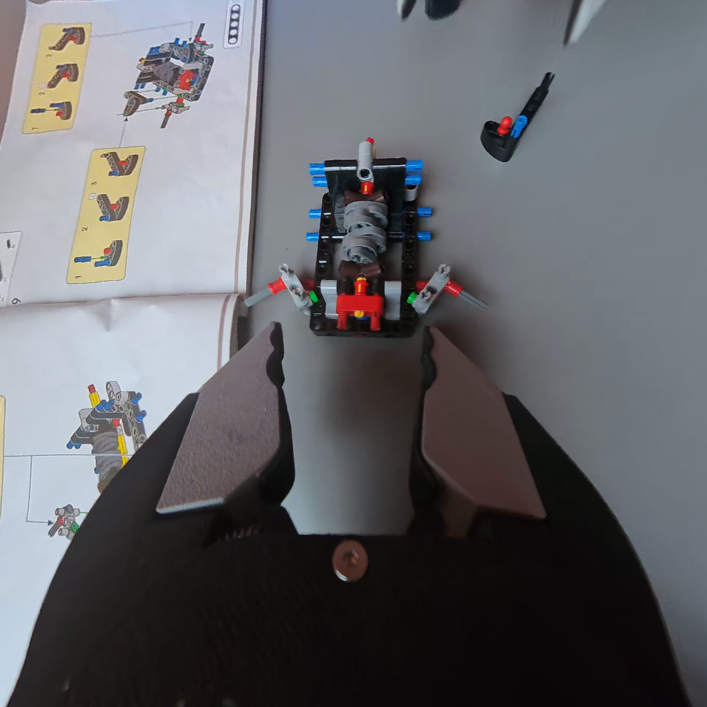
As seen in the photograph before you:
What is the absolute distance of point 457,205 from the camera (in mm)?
177

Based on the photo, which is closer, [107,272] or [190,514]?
[190,514]

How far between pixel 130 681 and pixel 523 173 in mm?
242

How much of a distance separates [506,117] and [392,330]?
0.457 ft

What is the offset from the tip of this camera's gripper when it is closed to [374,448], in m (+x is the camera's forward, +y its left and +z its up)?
(0.002, -0.011, -0.064)

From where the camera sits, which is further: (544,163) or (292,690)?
(544,163)

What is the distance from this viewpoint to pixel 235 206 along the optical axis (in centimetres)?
18.6

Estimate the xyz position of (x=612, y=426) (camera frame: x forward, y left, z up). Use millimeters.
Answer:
(145, -127, -36)

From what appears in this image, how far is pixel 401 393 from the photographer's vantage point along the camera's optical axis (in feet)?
0.519

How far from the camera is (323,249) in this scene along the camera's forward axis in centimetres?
16.7

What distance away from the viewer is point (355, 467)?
0.501ft

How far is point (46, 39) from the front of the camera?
0.762 feet

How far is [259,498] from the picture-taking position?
0.068 m

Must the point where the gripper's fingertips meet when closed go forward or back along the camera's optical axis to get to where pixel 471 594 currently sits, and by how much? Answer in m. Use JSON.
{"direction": "back", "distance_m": 0.106}

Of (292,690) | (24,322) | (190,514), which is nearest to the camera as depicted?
(292,690)

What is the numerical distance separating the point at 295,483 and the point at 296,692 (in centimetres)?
12.1

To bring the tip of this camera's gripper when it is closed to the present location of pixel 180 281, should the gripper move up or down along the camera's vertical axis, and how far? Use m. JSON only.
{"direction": "up", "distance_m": 0.028}

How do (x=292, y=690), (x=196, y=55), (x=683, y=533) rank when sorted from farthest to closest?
(x=196, y=55)
(x=683, y=533)
(x=292, y=690)

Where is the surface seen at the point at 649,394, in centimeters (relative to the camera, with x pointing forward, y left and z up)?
(14.6, -14.6, -2.0)

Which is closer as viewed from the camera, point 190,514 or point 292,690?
point 292,690

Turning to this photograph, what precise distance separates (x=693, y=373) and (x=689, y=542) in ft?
0.256

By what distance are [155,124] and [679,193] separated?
1.081 ft

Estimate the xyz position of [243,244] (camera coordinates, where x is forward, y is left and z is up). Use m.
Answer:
(0.180, 0.066, 0.066)

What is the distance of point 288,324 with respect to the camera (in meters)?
0.172

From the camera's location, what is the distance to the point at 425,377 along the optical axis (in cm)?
10.7

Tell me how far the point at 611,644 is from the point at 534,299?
0.496 ft

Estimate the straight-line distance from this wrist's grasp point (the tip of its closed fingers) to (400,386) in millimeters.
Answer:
42
